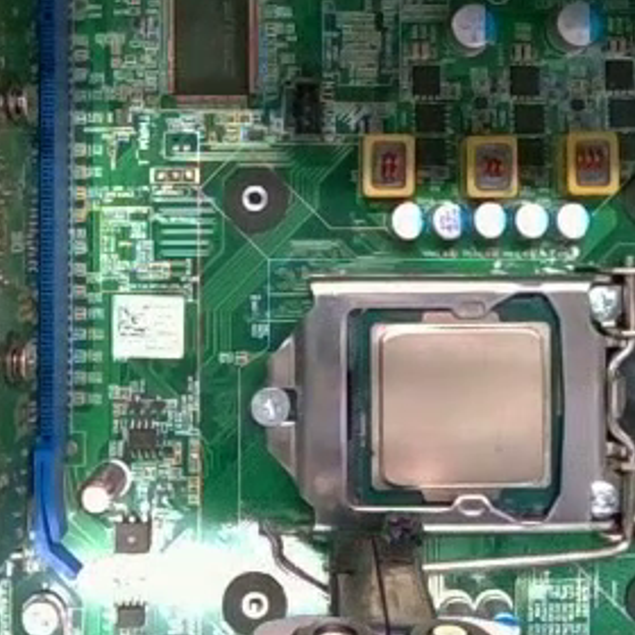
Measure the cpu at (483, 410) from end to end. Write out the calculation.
True size: about 3.1 cm
Endpoints: (375, 410), (549, 410)
Apparent size = 549 - 375 = 174 px
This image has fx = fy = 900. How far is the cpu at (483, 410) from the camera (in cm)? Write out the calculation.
Depth = focal length * true size / apparent size = 900 * 3.1 / 174 = 16.0 cm
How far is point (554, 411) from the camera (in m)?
0.16
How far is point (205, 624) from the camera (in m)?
0.17
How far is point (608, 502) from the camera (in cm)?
16.5
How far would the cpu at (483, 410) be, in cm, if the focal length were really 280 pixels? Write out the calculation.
Depth = focal length * true size / apparent size = 280 * 3.1 / 174 = 5.0 cm
